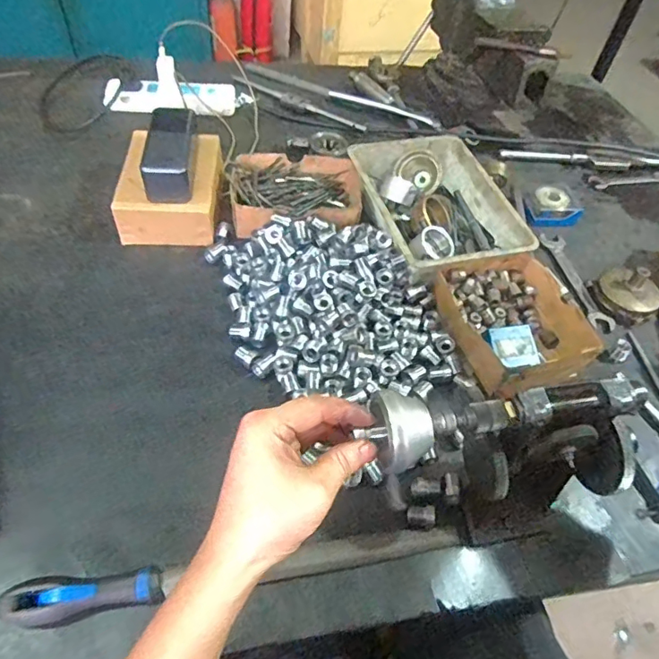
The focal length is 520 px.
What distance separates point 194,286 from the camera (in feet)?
2.086

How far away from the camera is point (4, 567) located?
1.371 ft

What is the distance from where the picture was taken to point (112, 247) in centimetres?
66.5

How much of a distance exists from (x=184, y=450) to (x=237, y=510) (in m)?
0.215

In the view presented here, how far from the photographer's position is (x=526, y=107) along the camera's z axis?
0.940 meters

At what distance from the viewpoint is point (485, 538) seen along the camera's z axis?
45.9cm

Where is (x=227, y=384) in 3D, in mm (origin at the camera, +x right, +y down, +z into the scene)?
(-106, 58, 540)

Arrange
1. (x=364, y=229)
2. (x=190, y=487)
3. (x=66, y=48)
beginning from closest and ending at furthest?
(x=190, y=487), (x=364, y=229), (x=66, y=48)

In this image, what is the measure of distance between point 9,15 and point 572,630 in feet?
8.572

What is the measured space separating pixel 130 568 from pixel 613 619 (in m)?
0.964

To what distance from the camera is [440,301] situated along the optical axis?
60.2cm

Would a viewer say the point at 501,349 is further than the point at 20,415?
Yes

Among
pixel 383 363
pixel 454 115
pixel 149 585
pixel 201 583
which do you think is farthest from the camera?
pixel 454 115

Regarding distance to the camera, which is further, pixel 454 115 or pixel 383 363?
pixel 454 115

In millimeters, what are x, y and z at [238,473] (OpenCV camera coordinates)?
(-52, 82, 294)

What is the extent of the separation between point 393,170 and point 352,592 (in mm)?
557

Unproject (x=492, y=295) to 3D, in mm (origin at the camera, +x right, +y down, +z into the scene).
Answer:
(199, -41, 628)

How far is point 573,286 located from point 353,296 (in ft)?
1.032

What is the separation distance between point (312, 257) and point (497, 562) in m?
0.372

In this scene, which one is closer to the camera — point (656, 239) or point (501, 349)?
point (501, 349)

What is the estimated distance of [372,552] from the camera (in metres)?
0.441

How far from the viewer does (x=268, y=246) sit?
2.069ft

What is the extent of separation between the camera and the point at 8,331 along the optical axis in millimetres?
555
